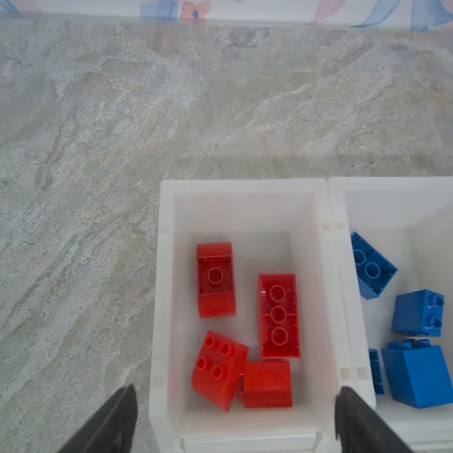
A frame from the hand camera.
Q1. Judging by the image, how wide do you think the red lego at (218,370) is?
A: 2.2 centimeters
B: 3.7 centimeters
A1. B

Q2. What's the depth to the red lego at (218,370)?
A: 20.9 centimeters
B: 36.6 centimeters
A2. A

